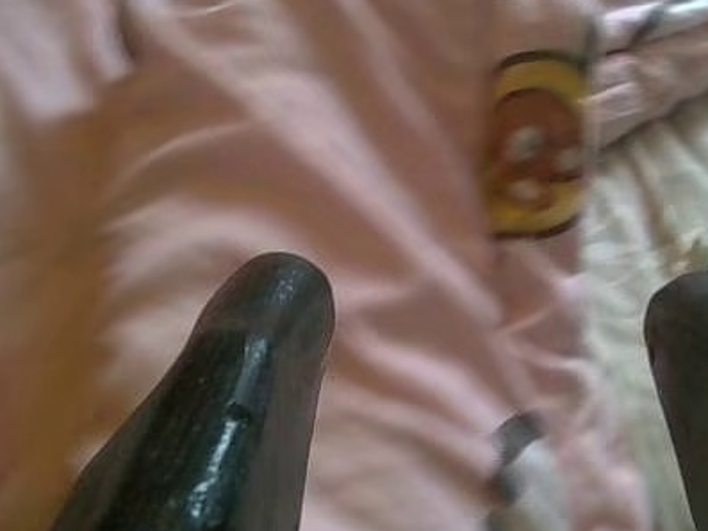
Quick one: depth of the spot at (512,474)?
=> About 21.2 centimeters.
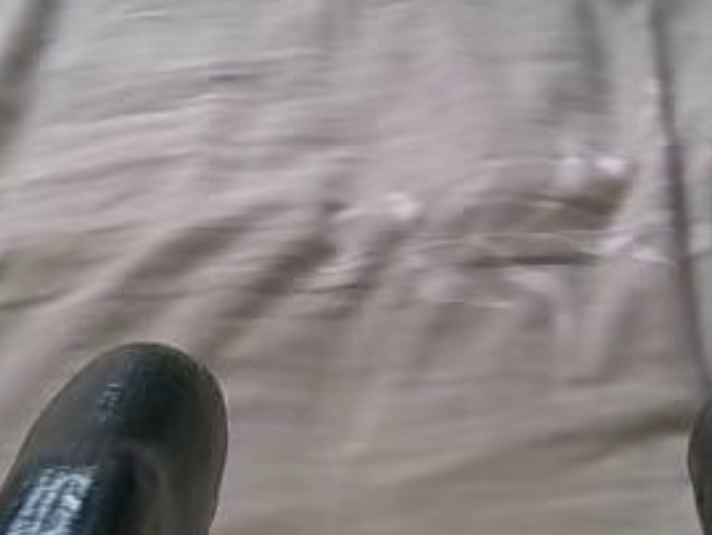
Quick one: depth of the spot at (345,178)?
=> About 45.1 centimeters.
